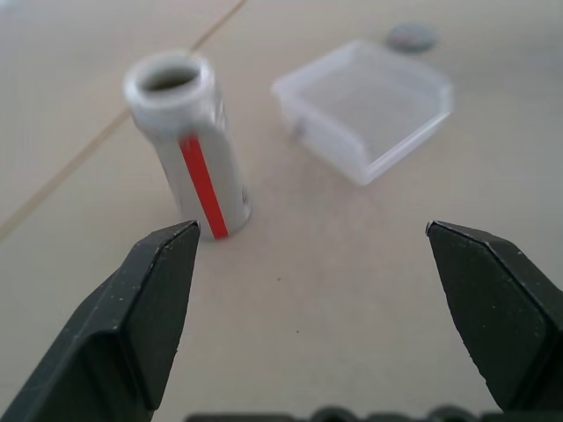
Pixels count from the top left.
<question>camera to the round grey lid located at <412, 36> distance pls
No need to be exact.</question>
<answer>354 millimeters.</answer>
<question>Tell me the distance between the camera and the spot at <294, 120>. No need to be exact.</question>
<answer>I'd estimate 262 millimeters.</answer>
<question>Please report the distance between the lens and the spot at <204, 143>. No need to be exact.</question>
<answer>That's 172 millimeters.</answer>
<question>Calculate the distance from the spot at <393, 52> to the round grey lid located at <412, 36>. No need to be exact.</question>
<answer>Close to 36 millimeters.</answer>
